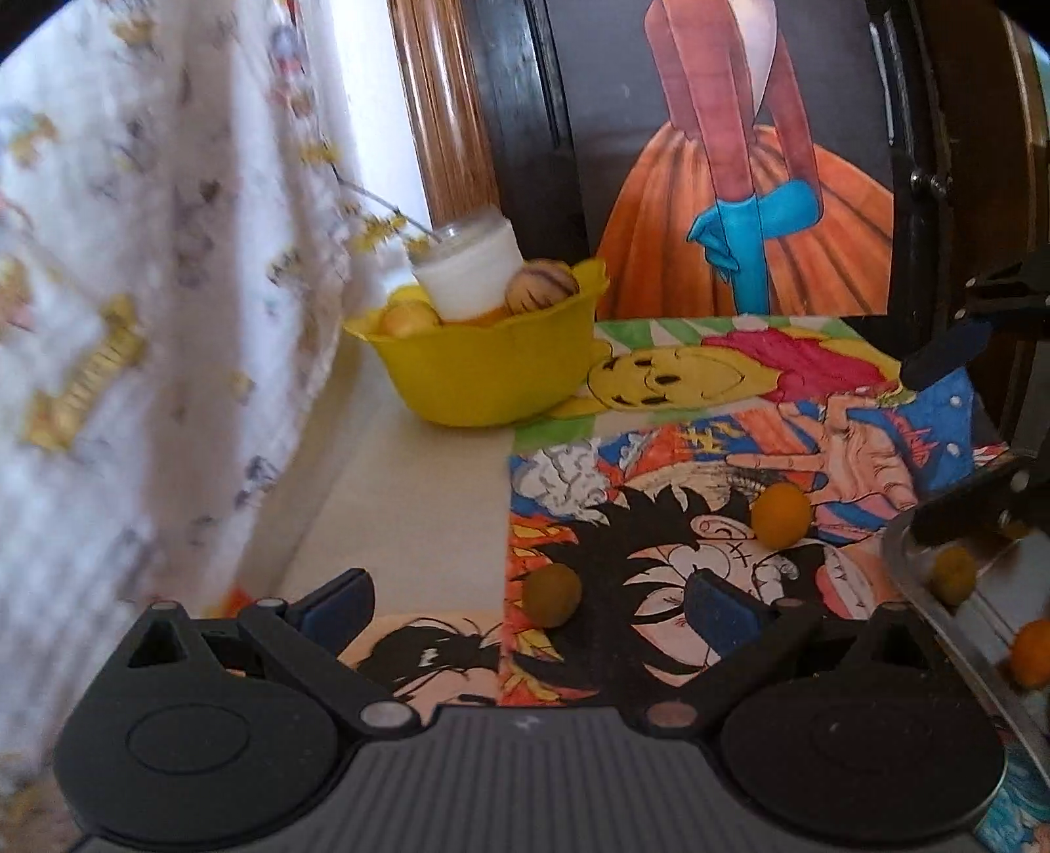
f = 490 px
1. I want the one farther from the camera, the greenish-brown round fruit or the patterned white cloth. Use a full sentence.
Looking at the greenish-brown round fruit and the patterned white cloth, the one further back is the greenish-brown round fruit.
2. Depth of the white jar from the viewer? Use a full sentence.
Measured from the camera, the white jar is 32.1 cm away.
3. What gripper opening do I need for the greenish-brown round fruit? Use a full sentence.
The width across the greenish-brown round fruit works out to 2.8 cm.
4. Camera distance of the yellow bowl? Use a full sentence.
Measured from the camera, the yellow bowl is 33.0 cm away.
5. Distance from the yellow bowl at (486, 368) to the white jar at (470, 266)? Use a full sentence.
As the crow flies, the white jar to the yellow bowl is 7.4 cm.
